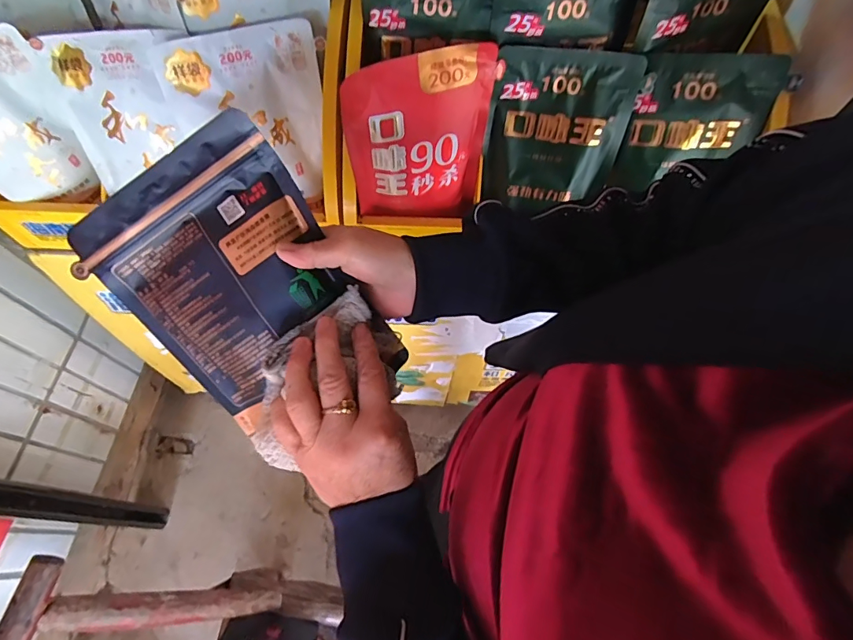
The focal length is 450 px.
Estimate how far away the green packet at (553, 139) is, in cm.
51.1
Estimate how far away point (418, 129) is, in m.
0.475
